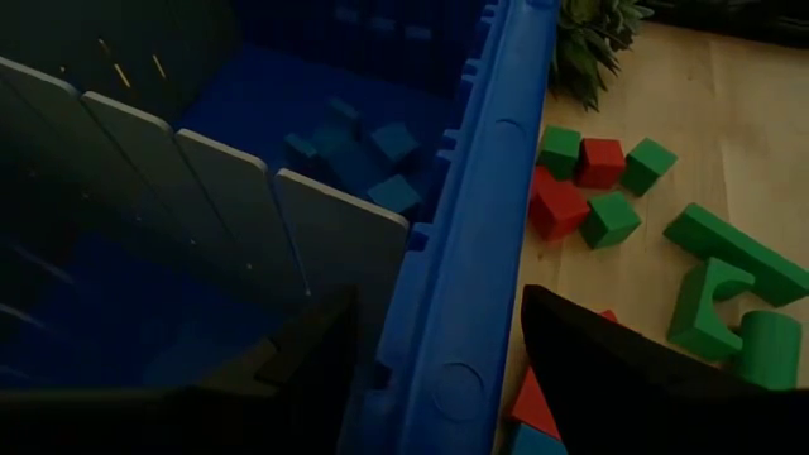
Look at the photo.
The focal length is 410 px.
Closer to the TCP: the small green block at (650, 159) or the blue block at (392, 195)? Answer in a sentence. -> Closest is the blue block.
